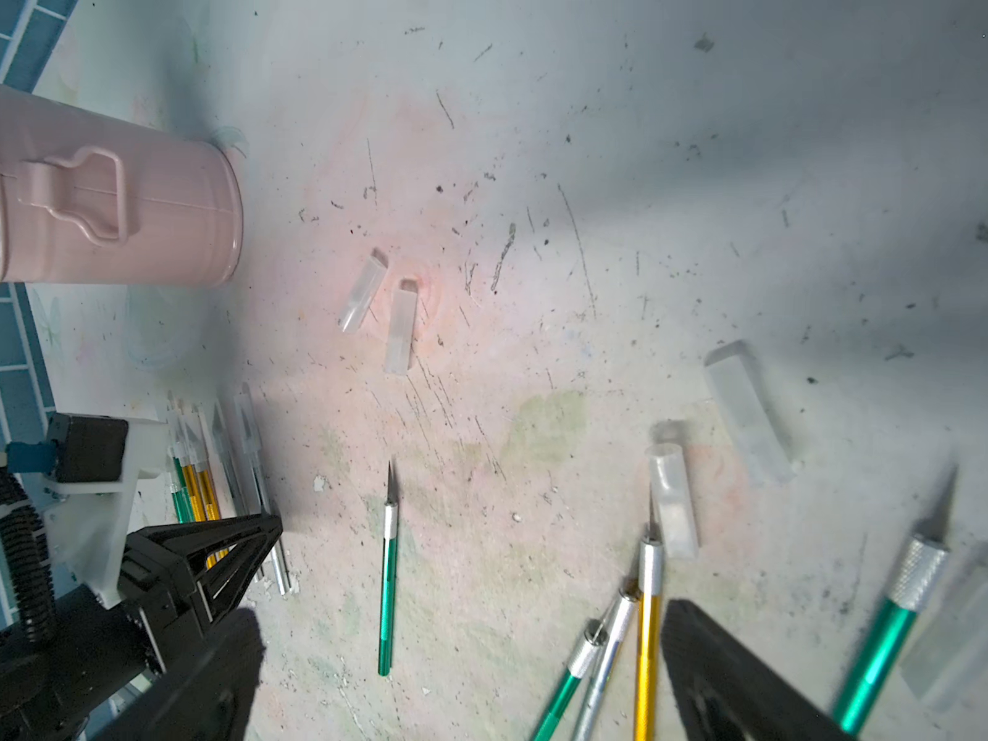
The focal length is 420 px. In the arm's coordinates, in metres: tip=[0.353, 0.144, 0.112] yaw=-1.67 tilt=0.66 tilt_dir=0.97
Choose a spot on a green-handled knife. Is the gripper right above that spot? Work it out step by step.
Green-handled knife: at (391, 500)
Spot straight below the gripper: (590, 476)
Offset right in the image ≈ -0.111 m
Offset up in the image ≈ -0.036 m
Image right, in the arm's axes = (cos(yaw), sin(yaw)) = (cos(-1.67), sin(-1.67)) = (-0.099, -0.995)
Image up, in the arm's axes = (-sin(yaw), cos(yaw)) = (0.995, -0.099)
Move = offset right * image right + offset up * image up = -0.111 * (-0.099, -0.995) + (-0.036) * (0.995, -0.099) = (-0.025, 0.114) m
New position = tip + move = (0.353, 0.144) + (-0.025, 0.114) = (0.328, 0.258) m
Length of the move = sqrt((-0.025)^2 + 0.114^2) = 0.117 m
Lined up (within 0.02 m)? 0.117 >= 0.02, so no
